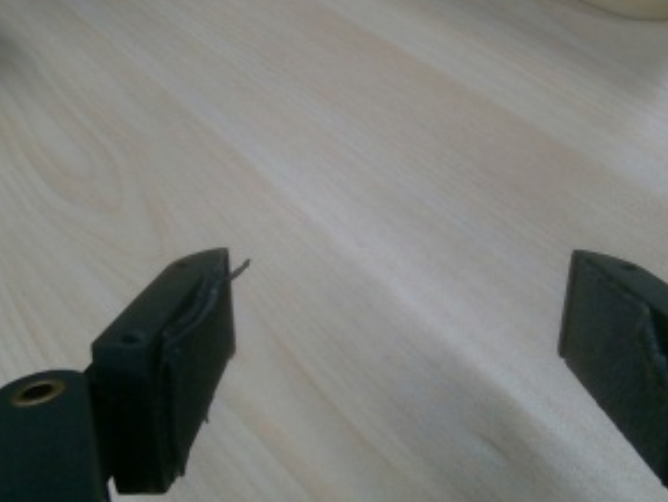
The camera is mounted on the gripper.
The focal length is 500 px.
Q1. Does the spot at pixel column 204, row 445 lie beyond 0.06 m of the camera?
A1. Yes.

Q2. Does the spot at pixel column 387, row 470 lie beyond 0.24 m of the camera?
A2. No.

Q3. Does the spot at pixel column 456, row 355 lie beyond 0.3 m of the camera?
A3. No.

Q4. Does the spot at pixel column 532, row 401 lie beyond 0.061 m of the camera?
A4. Yes.

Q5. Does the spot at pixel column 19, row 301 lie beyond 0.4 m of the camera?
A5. No.

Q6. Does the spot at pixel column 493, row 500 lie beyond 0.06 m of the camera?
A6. Yes.

